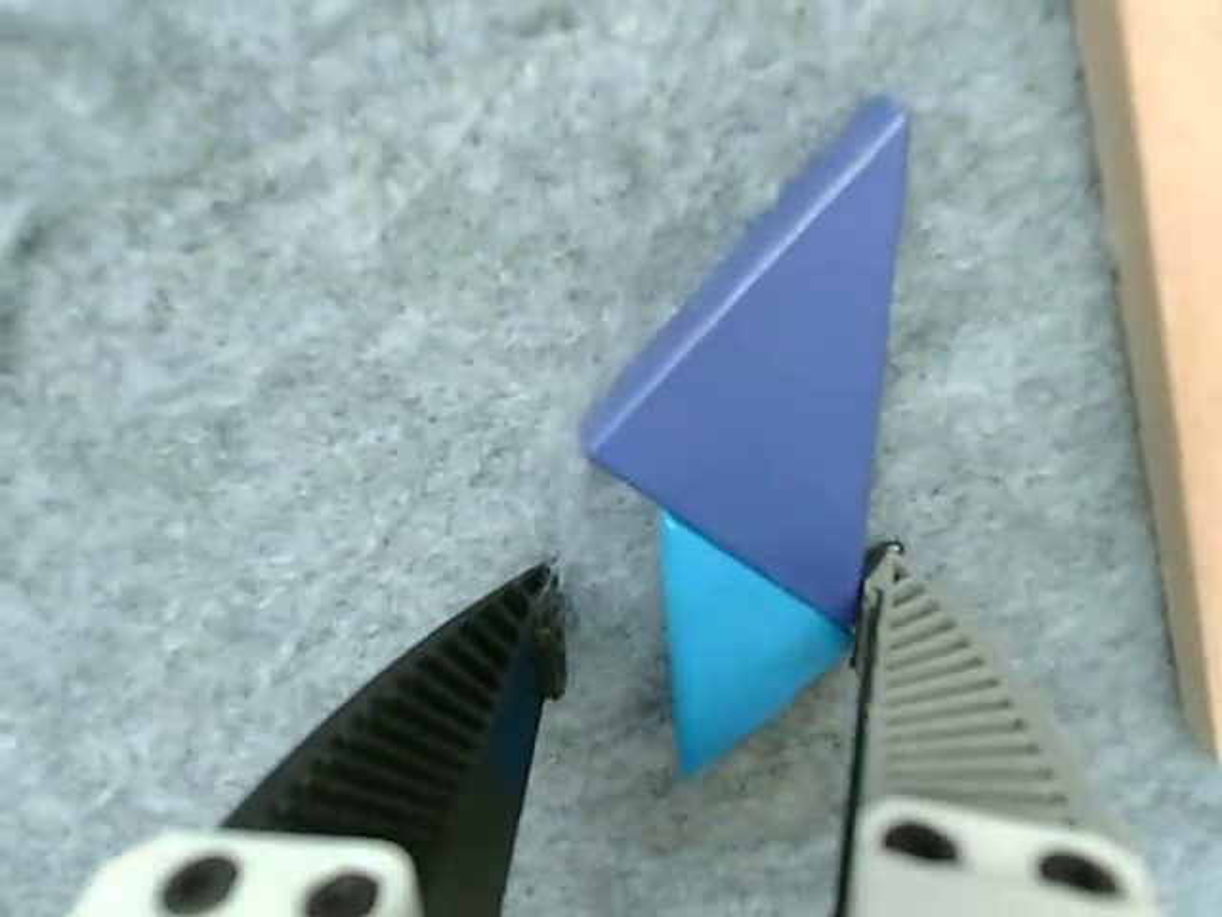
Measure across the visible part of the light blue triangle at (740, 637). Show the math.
Physical size ≈ 2.3 cm
Edge pixels: (666, 644), (843, 629)
Size in pixels = √((843 − 666)² + (644 − 629)²) = 178 px
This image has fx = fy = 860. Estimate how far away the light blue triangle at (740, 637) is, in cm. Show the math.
Depth = focal length × physical size / size in pixels = 860 × 2.3 / 178 = 11.1 cm
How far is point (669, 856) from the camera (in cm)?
15.0
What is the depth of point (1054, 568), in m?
0.122
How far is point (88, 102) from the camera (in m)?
0.084
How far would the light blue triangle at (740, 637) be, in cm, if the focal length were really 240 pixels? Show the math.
Depth = focal length × physical size / size in pixels = 240 × 2.3 / 178 = 3.1 cm
